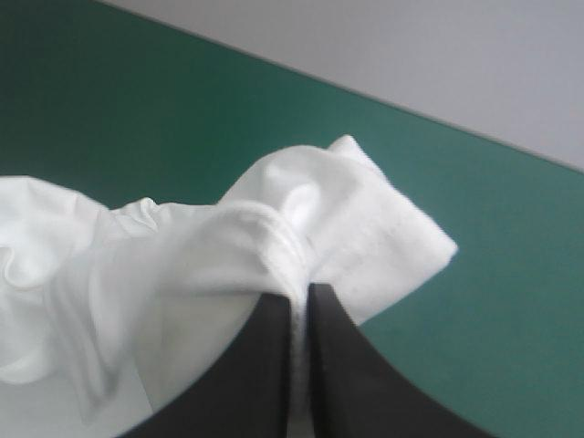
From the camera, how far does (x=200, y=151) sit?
510 mm

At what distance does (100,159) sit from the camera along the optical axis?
50.9 centimetres

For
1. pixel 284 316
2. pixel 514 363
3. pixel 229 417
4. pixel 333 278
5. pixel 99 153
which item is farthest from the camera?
pixel 99 153

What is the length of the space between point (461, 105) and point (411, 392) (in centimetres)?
50.5

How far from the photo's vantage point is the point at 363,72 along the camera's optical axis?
1.796 feet

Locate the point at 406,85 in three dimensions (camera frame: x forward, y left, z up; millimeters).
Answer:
(537, -137, 134)

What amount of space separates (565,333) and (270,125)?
0.362m

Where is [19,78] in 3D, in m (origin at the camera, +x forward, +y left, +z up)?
(0.560, 0.334, 0.146)

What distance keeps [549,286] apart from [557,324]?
3.5 centimetres

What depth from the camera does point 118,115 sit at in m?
0.534

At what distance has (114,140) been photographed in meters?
0.519

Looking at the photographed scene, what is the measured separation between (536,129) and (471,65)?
106 millimetres

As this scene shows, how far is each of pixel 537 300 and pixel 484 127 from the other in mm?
194

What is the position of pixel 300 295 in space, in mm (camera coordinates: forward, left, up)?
(111, -2, -24)

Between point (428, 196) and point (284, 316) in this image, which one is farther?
point (428, 196)

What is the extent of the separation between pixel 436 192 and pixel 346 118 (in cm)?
13.3

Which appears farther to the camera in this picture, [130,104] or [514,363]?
[130,104]

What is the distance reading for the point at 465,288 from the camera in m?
0.439

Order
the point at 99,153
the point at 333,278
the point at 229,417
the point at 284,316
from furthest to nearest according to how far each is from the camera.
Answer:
the point at 99,153 > the point at 333,278 > the point at 284,316 > the point at 229,417

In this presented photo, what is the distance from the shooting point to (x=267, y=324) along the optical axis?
94mm

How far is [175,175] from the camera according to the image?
0.498 m

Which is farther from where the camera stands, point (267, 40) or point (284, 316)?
point (267, 40)

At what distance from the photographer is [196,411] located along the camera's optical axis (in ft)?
0.214
